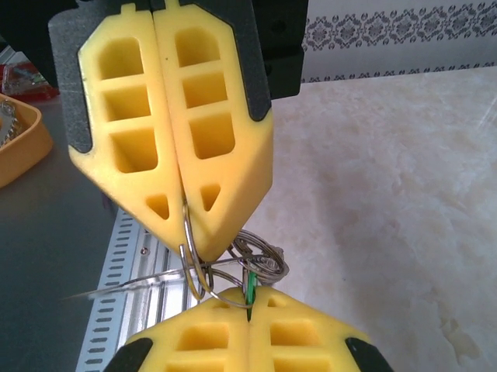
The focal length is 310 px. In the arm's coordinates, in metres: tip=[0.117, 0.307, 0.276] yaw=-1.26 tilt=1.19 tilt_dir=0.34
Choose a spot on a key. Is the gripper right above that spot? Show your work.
Key: pixel (249, 291)
Where the gripper would land: below the image
Error right in the image ≈ 0.000 m
Error up in the image ≈ -0.001 m
Image right, in the arm's axes = (cos(yaw), sin(yaw)) = (cos(-1.26), sin(-1.26)) = (0.306, -0.952)
Image up, in the arm's axes = (-sin(yaw), cos(yaw)) = (0.952, 0.306)
Move = error right × image right + error up × image up = 0.000 × (0.306, -0.952) + (-0.001) × (0.952, 0.306) = (-0.001, 0.000) m
New position = tip + move = (0.117, 0.307) + (-0.001, 0.000) = (0.116, 0.307) m
Distance to move = √((-0.001)² + 0.000²) = 0.001 m
Lined up (within 0.02 m)? 0.001 < 0.02, so yes
